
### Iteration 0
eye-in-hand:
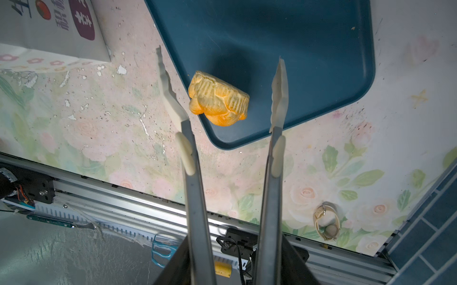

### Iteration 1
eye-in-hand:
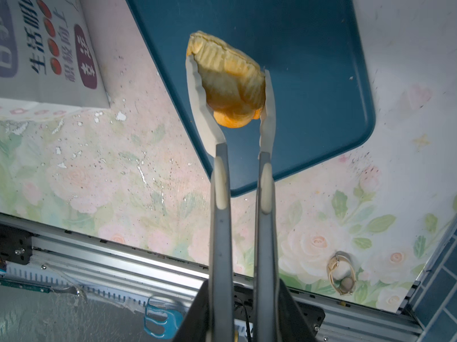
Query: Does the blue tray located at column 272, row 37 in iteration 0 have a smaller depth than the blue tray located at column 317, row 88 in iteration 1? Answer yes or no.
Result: yes
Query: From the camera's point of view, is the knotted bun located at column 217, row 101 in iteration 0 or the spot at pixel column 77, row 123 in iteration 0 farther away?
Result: the spot at pixel column 77, row 123 in iteration 0
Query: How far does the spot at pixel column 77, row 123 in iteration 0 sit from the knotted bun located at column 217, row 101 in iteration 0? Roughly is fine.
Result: approx. 31cm
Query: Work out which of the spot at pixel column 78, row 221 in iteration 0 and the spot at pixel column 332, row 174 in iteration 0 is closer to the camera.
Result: the spot at pixel column 332, row 174 in iteration 0
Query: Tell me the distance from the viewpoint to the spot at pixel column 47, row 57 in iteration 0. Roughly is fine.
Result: approx. 19cm
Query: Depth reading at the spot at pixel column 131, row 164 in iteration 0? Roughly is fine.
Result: approx. 33cm
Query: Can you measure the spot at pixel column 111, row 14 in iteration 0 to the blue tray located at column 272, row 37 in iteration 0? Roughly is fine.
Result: approx. 24cm
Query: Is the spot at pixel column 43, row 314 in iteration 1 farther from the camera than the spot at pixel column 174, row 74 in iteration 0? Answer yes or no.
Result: yes
